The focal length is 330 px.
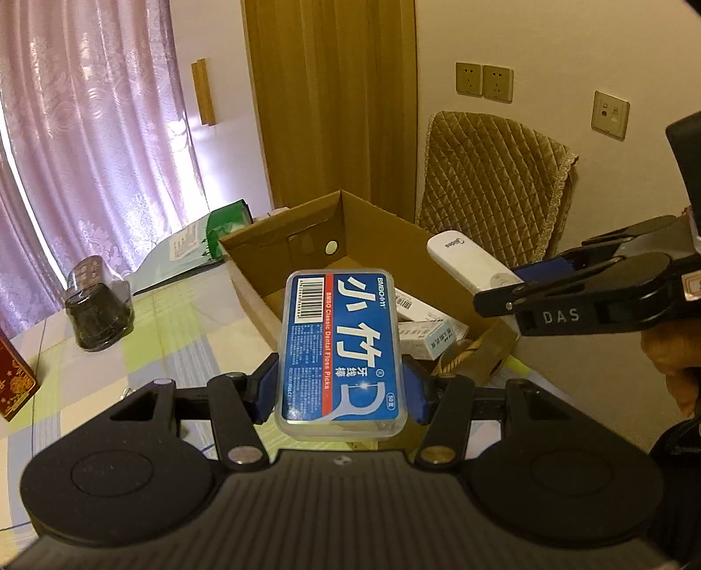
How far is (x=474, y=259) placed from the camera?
0.243 m

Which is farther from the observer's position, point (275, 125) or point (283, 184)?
point (283, 184)

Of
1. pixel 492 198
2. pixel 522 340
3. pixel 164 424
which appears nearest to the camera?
pixel 164 424

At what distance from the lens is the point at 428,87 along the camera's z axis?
0.808 metres

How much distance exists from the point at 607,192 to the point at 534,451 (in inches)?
30.22

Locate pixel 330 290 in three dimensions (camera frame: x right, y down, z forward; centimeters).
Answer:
(-1.0, 0.2, 15.6)

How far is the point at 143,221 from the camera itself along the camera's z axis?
1.265 m

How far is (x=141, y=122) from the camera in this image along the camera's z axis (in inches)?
41.12

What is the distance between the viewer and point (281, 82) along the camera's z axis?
600 millimetres

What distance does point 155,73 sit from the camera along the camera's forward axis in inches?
37.38

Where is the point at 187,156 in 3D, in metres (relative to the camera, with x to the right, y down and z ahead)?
(-0.706, -0.560, 1.229)

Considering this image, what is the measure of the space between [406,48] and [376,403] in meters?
0.943

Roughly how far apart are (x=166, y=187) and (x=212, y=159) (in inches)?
13.29

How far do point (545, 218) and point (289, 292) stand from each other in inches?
27.11

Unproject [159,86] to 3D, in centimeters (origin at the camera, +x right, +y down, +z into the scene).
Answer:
(-77.5, -80.8, 99.0)

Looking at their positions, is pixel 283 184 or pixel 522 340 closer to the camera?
pixel 283 184

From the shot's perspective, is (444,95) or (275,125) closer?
(275,125)

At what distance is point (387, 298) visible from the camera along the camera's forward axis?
0.154 meters

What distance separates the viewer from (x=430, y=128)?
2.673ft

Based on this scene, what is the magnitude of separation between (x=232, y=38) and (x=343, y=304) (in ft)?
2.406

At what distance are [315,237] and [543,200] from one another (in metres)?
0.512

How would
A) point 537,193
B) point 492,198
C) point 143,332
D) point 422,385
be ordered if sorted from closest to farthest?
point 422,385
point 143,332
point 537,193
point 492,198

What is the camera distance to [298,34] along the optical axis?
0.555 meters
